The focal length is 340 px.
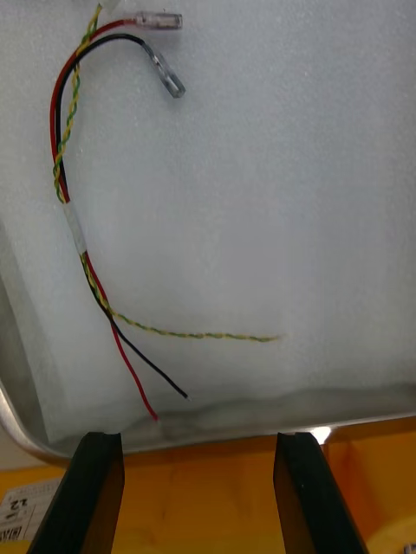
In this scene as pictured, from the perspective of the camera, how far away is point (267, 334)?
0.587 ft

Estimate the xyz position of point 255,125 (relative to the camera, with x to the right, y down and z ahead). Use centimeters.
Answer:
(2.3, -6.4, 14.4)

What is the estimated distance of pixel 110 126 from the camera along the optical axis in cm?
14.6

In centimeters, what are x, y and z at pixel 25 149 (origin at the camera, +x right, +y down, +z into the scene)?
(-7.8, -5.7, 15.0)

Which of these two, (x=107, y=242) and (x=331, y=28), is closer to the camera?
(x=331, y=28)

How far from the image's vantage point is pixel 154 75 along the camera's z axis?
13.9cm

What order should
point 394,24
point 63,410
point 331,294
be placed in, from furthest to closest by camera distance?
point 63,410 → point 331,294 → point 394,24

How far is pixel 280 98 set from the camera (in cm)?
14.0

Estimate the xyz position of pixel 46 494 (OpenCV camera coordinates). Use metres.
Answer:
(-0.090, 0.128, 0.198)

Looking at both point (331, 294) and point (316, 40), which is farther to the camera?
point (331, 294)

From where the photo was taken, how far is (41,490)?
0.203 m

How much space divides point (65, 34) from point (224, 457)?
0.696ft

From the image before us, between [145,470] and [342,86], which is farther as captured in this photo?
[145,470]

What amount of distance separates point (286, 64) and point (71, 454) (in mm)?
212

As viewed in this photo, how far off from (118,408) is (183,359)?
5.0 centimetres

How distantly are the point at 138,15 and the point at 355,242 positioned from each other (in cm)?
13.3

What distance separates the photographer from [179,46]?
13.5 cm

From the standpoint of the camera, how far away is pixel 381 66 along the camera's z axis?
13.5cm

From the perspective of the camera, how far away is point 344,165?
0.489 ft

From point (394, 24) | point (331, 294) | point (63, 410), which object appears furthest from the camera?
point (63, 410)

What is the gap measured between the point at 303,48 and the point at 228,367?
15.2cm

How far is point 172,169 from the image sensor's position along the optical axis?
0.497ft

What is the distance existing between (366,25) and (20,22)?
13.5 centimetres
